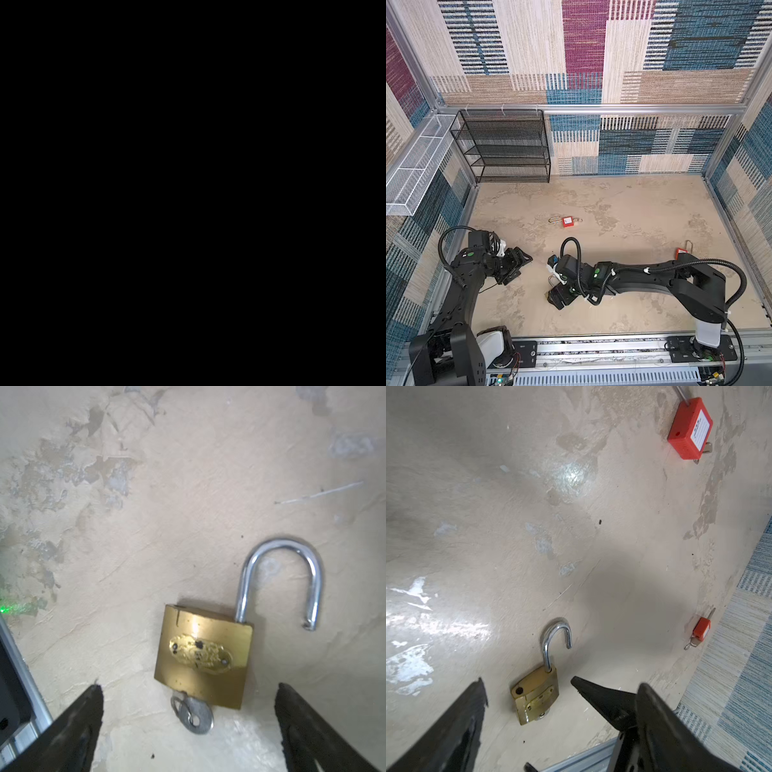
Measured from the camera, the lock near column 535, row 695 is 20.6 centimeters away.
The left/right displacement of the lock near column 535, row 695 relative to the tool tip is 2.2 centimeters to the left.
